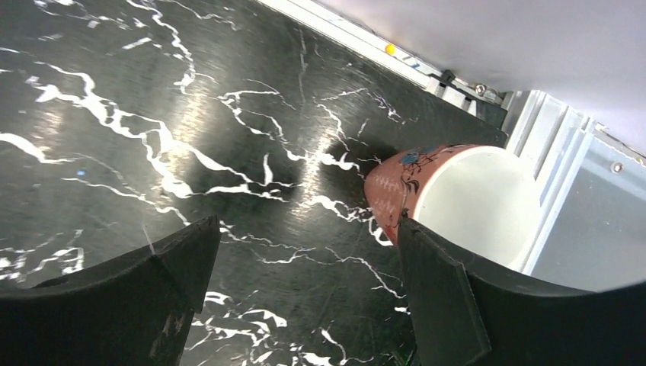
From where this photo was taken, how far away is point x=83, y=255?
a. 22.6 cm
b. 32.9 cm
a
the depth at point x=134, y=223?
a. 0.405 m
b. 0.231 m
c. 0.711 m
b
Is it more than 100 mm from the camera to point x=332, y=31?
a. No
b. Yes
b
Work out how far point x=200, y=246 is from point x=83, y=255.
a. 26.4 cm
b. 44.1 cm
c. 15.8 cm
c
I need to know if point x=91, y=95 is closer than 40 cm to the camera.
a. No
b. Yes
b
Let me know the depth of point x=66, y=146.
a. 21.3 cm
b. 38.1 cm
a
